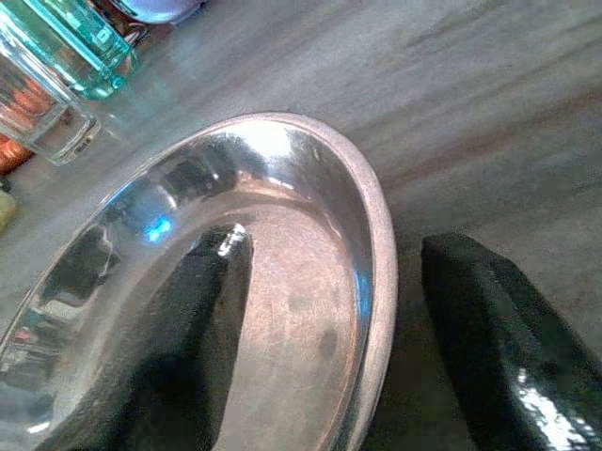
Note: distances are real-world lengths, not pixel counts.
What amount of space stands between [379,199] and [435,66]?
0.08 meters

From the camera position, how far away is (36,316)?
0.18 m

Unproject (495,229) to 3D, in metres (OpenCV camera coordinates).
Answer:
(0.049, 0.003, 0.095)

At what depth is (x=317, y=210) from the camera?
0.479ft

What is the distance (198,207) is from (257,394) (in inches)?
4.09

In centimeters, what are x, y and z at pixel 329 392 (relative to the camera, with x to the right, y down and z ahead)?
(0.8, 4.8, 10.5)

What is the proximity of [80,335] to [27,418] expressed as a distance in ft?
0.12

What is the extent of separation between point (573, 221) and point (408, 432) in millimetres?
59

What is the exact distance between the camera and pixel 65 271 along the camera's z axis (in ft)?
0.62

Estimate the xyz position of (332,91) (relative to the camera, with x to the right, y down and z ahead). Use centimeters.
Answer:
(1.5, -5.8, 17.3)

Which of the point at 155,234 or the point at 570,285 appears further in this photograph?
the point at 155,234

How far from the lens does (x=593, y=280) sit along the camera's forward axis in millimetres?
75

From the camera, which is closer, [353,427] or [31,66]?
[353,427]

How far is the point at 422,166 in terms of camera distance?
0.397 ft

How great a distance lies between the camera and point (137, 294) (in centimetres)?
19.3

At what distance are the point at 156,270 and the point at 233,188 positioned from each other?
0.192 ft

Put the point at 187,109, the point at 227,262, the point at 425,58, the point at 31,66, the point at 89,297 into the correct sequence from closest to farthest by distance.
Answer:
1. the point at 227,262
2. the point at 425,58
3. the point at 89,297
4. the point at 187,109
5. the point at 31,66

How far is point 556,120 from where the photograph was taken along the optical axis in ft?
0.34

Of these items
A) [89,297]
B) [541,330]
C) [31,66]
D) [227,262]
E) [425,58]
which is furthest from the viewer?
[31,66]

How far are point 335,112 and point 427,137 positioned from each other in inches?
1.91

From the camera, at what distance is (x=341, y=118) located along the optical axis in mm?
157

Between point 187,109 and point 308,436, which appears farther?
point 187,109

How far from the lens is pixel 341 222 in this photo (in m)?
0.13
